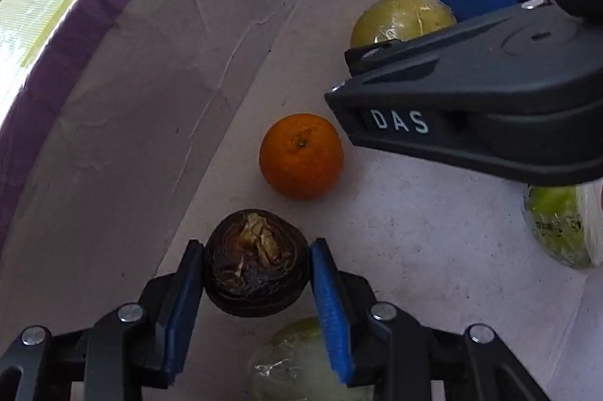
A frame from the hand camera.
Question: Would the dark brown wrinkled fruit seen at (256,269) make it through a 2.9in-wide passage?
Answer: Yes.

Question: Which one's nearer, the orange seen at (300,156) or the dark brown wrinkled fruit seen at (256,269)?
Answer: The dark brown wrinkled fruit is closest.

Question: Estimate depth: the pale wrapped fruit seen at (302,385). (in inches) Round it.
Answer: 4in from the camera.

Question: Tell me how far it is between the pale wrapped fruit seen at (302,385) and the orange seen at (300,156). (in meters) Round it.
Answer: Just about 0.09m.

